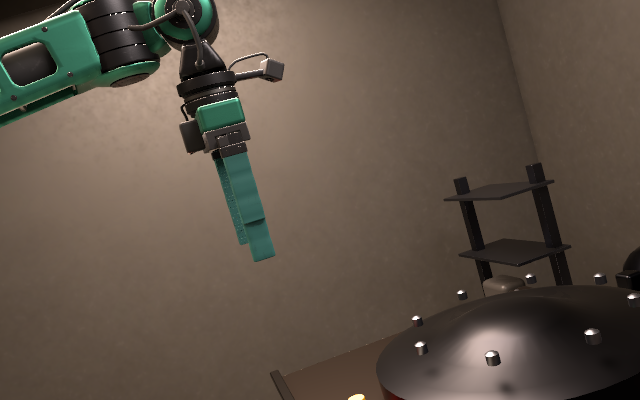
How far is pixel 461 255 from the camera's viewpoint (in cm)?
276.6

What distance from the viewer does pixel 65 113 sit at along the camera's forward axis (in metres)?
2.893

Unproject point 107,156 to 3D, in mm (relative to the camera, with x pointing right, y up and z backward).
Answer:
(-1170, 240, -2942)

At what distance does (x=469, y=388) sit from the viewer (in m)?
0.929

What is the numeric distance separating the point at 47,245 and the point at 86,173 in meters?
0.434

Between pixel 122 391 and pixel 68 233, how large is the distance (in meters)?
0.917

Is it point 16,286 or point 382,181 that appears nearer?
point 16,286

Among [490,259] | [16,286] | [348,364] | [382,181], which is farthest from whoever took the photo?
[382,181]

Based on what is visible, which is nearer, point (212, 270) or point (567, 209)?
point (212, 270)

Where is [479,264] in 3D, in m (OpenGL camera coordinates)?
(0.820, -0.332, -2.748)

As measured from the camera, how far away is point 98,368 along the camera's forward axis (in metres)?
2.915

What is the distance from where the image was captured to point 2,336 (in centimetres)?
280.4

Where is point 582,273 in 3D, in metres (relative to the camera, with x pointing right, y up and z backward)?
(1.720, -0.482, -3.502)

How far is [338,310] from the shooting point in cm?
324.9

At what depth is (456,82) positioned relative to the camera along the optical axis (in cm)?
346.3

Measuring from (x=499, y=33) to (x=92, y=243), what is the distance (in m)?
2.848

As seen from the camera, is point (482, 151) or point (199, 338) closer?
point (199, 338)

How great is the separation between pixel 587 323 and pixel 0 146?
9.457 ft

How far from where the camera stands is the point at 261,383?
3.129 metres

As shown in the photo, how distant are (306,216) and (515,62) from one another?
68.49 inches

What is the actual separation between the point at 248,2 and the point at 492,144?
1.789 meters

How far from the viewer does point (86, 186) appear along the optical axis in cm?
291.4

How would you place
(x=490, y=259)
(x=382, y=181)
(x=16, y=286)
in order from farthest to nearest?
1. (x=382, y=181)
2. (x=16, y=286)
3. (x=490, y=259)
